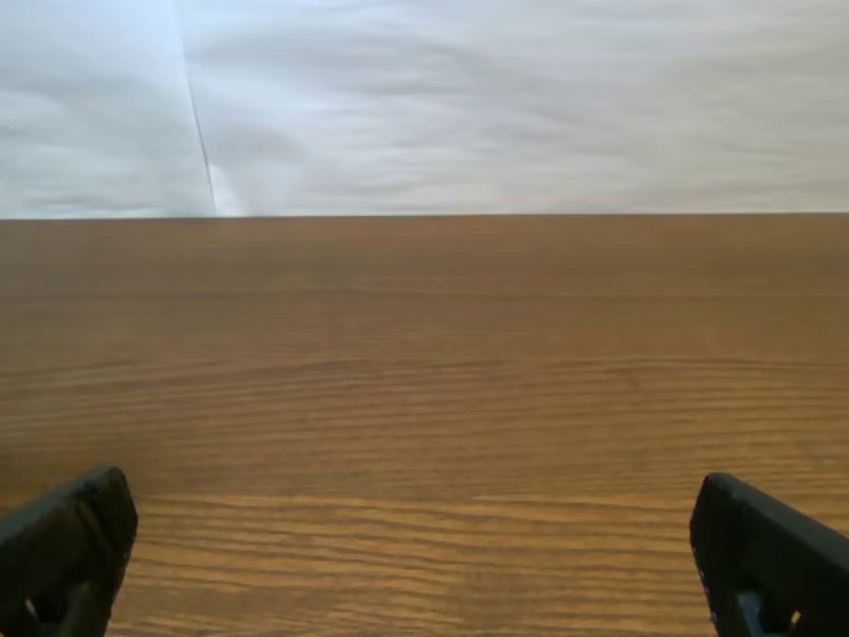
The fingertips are 17.2 cm off the work surface.
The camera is 25.2 cm above the work surface.
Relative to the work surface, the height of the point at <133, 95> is 13.3 cm.
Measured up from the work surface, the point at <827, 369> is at 0.0 cm.
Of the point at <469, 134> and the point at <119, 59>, the point at <469, 134> is lower.
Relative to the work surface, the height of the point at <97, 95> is 13.3 cm.
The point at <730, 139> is 8.2 cm above the work surface.
